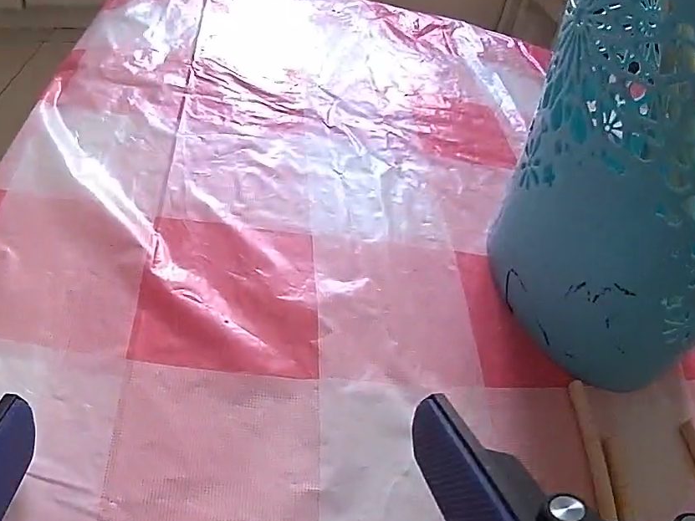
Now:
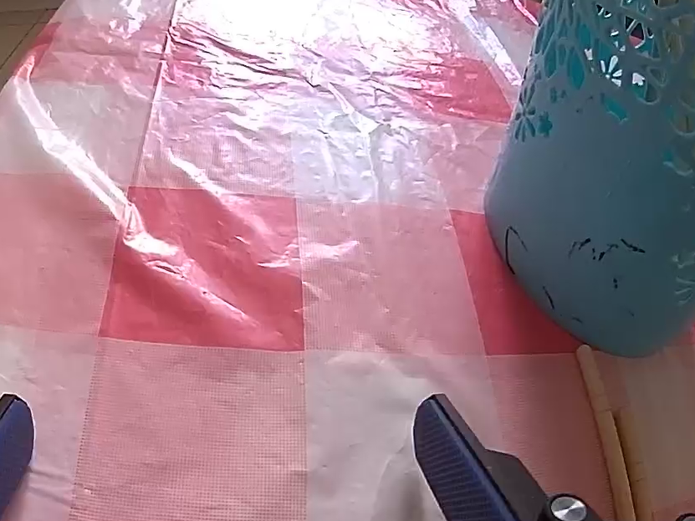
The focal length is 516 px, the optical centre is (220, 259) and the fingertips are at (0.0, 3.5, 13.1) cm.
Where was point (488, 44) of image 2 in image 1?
[494, 90]
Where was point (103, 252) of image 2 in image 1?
[130, 279]
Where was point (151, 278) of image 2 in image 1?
[176, 305]
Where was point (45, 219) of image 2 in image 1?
[73, 243]
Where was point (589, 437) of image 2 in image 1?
[579, 464]
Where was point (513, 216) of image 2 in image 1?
[514, 258]
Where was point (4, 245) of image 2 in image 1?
[33, 266]
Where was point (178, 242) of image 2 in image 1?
[201, 272]
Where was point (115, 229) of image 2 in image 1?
[142, 257]
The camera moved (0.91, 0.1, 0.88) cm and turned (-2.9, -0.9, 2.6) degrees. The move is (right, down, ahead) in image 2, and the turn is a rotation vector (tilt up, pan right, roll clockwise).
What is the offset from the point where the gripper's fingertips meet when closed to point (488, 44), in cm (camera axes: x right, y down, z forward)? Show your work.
In image 1: (494, 90)
Lens distortion: too large to triangulate
Estimated depth ≈ 24.5 cm
Right of the camera ≈ 15.1 cm
Down from the camera ≈ -12.2 cm
Offset = (right, down, depth) - fingertips = (15.1, -12.2, 24.5) - (0.0, 3.5, 13.1) = (15.1, -15.7, 11.4) cm
Between the fingers? no
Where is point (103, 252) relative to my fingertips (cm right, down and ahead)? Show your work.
In image 1: (130, 279)
Lens distortion: small
Corrected for the turn = (130, 279) rotated by (2.9, 0.9, -2.6) degrees = (139, 257)
Parallax in x = 139 - 103 = 36 px
Pixels from centre = 139 - 220 = -81 px
Depth = (focal length × move right - pixels from centre × move ahead) / parallax = (516 × 0.91 - (-81) × 0.88) / 36 = (469.56 - (-71.28)) / 36 = 540.84 / 36 = 15.0 cm
Right of the camera = (x - centre x) × depth / focal length = (103 - 220) × 15.0 / 516 = -3.4 cm
Down from the camera = (y - centre y) × depth / focal length = (252 - 259) × 15.0 / 516 = -0.2 cm
Offset = (right, down, depth) - fingertips = (-3.4, -0.2, 15.0) - (0.0, 3.5, 13.1) = (-3.4, -3.7, 1.9) cm
Between the fingers? no
